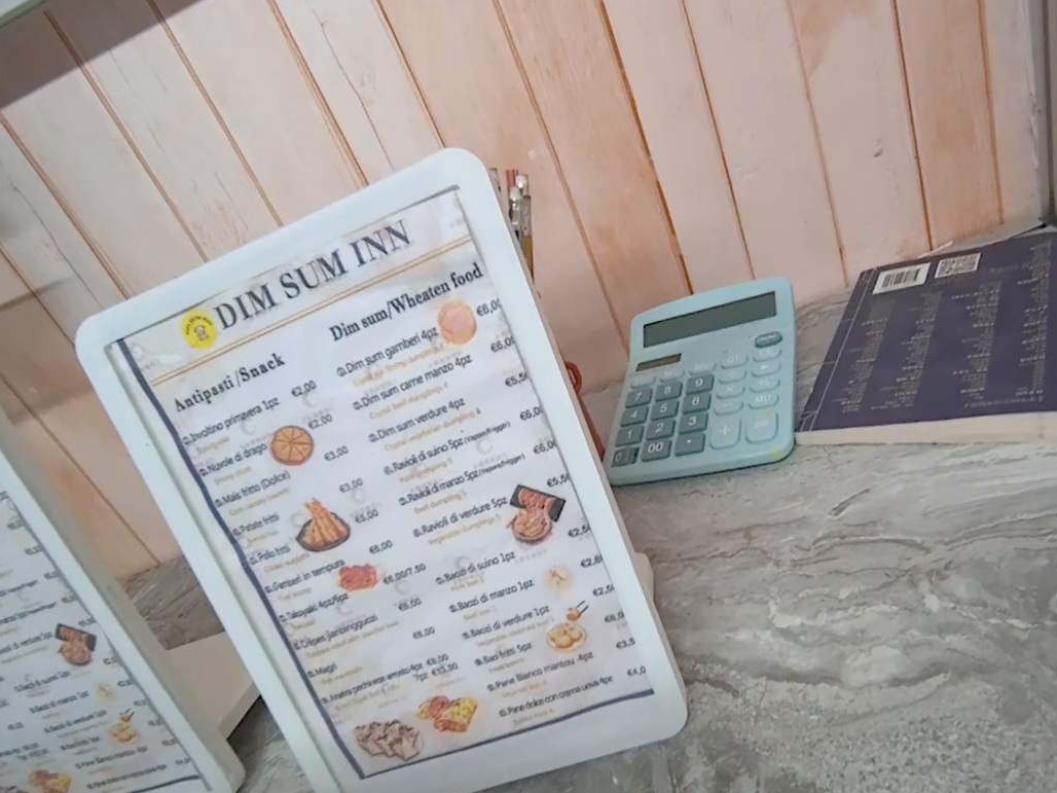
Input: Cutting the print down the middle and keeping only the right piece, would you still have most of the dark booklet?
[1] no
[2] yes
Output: [2] yes
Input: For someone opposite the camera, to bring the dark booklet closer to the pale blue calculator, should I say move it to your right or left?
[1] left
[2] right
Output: [2] right
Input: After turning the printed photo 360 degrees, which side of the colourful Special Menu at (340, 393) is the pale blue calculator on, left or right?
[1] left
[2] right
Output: [2] right
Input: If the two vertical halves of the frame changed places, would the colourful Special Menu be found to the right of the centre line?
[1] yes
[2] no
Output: [1] yes
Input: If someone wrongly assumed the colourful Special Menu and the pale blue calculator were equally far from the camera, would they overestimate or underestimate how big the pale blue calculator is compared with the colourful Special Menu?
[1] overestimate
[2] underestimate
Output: [2] underestimate
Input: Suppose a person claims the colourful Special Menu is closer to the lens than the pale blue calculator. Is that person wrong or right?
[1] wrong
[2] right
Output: [2] right
